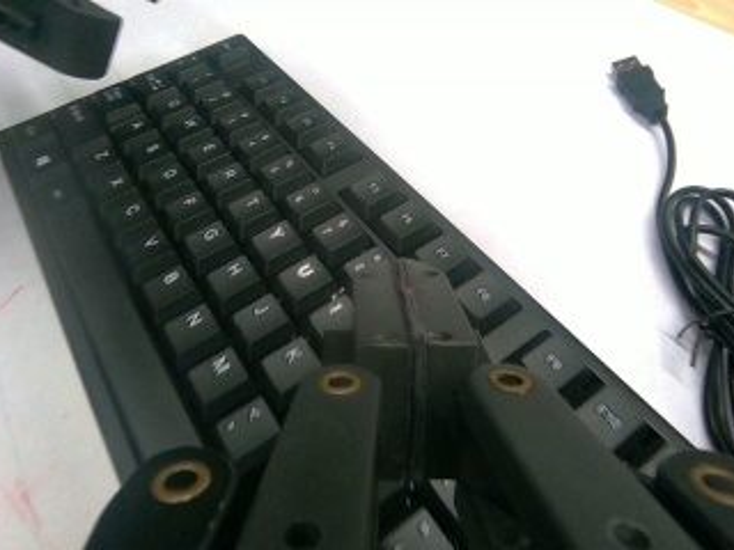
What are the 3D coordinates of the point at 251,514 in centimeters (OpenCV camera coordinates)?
(-1.2, 2.4, 4.9)

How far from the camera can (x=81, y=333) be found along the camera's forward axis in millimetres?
155

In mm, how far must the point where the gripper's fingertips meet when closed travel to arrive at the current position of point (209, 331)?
65

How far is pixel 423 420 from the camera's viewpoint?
0.081 metres

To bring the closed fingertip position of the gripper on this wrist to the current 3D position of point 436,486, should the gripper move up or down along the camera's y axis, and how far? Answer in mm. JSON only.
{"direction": "down", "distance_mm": 44}

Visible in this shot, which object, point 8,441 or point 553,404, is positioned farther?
point 8,441

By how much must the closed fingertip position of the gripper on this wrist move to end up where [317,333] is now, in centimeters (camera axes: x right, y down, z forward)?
(-2.0, 1.1, 3.5)

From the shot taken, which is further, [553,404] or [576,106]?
[576,106]

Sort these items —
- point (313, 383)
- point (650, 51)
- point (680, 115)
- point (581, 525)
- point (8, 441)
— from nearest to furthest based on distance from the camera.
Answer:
1. point (581, 525)
2. point (313, 383)
3. point (8, 441)
4. point (680, 115)
5. point (650, 51)

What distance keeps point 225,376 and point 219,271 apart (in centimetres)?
3.8

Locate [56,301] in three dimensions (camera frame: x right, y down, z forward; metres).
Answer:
(-0.105, 0.009, 0.163)

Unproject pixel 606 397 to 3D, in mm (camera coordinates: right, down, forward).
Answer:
(64, 33, 134)

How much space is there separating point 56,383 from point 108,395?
0.105 ft

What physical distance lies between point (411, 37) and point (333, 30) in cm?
4.5

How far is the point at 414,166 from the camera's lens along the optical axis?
219 millimetres

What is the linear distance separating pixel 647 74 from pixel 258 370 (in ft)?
0.761

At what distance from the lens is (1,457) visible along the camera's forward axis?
146mm

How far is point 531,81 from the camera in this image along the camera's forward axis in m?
0.256

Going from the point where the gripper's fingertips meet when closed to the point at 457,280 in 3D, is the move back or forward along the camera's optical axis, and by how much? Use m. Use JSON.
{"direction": "forward", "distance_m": 0.046}

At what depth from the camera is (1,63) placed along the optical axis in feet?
0.882

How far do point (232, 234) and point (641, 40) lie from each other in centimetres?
25.3

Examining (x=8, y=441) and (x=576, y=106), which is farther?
(x=576, y=106)

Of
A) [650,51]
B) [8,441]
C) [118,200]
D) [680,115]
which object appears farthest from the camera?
[650,51]

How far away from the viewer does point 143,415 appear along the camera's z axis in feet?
0.447

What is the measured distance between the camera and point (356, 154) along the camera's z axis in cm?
19.4

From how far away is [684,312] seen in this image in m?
0.177

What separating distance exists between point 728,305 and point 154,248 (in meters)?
0.191
